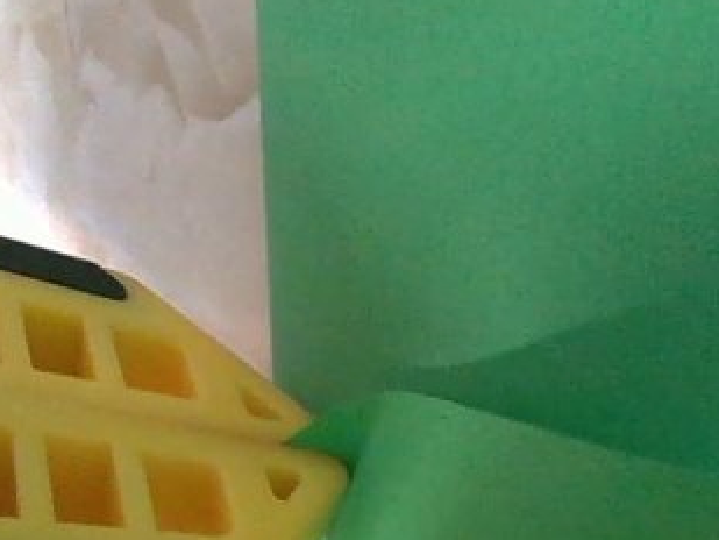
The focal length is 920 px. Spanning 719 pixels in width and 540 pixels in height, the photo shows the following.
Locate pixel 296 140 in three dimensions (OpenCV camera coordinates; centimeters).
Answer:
(-0.8, -1.6, 11.9)

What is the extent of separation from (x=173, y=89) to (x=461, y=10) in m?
0.053

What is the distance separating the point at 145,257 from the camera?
0.485 feet

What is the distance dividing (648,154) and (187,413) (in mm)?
56

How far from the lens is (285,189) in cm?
12.2

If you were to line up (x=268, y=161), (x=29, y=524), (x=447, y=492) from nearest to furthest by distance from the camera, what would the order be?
1. (x=29, y=524)
2. (x=447, y=492)
3. (x=268, y=161)

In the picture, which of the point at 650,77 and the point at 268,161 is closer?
the point at 650,77

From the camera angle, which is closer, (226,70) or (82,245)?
(226,70)

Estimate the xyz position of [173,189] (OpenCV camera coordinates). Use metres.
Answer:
(-0.028, -0.012, 0.139)

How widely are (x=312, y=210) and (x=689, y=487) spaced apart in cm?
5.7

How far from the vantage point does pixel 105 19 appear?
146 mm

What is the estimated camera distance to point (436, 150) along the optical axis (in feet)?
0.339

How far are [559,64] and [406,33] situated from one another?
2.0cm

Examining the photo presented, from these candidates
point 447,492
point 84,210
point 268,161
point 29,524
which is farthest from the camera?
point 84,210

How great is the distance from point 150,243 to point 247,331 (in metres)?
0.026

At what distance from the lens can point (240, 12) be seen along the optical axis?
123mm

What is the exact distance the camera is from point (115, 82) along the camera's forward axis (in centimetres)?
14.7

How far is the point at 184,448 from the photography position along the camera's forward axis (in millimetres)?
99

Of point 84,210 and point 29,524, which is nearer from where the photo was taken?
point 29,524

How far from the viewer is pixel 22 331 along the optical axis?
3.85 inches

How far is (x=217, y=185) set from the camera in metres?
0.132

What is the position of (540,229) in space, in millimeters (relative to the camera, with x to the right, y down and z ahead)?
(18, -4, 95)

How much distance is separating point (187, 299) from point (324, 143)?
0.128ft
